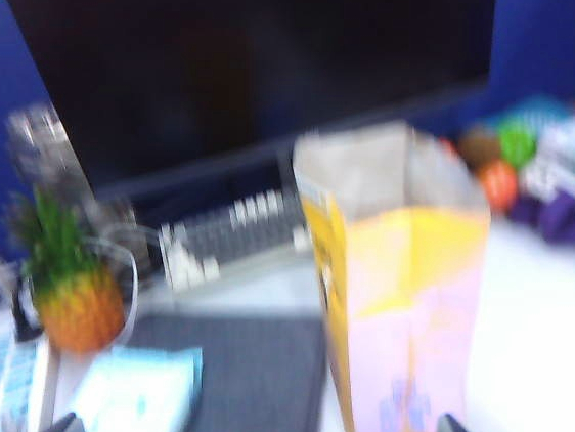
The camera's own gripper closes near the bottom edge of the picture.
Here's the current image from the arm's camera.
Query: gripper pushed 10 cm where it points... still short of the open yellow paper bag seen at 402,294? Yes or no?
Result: yes
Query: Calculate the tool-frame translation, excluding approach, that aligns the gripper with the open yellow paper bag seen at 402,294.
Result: It's 7.7 cm to the right and 11.7 cm down in the gripper's frame.
